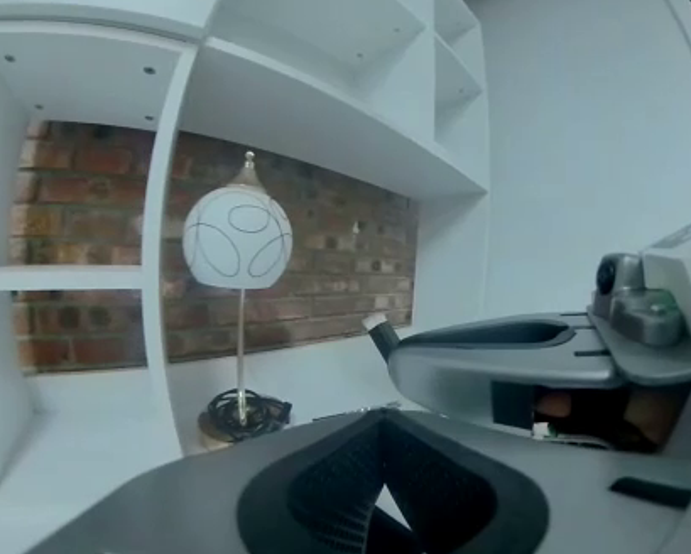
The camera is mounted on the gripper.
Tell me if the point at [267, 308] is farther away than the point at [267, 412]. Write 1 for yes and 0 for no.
1
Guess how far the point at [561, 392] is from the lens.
It's 2.6 in away.
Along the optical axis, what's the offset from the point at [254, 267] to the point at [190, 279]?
It's 8.7 in deeper.
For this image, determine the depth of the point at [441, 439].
Maybe 2.9 in.
